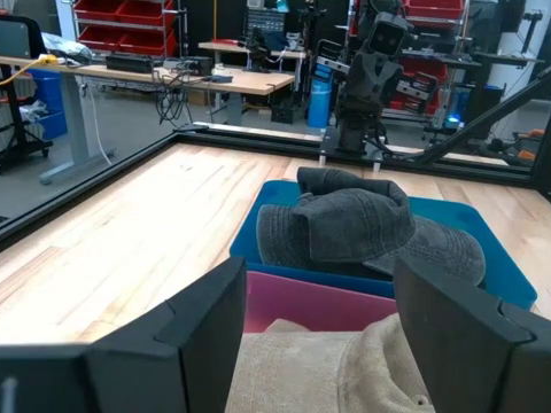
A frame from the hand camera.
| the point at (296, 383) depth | 22.4 cm. |
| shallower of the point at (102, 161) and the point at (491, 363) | The point at (491, 363). |
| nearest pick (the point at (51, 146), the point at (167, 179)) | The point at (167, 179). |
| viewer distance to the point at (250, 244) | 42.3 cm. |
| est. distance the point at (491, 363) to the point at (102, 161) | 359.9 cm. |
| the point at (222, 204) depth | 59.1 cm. |
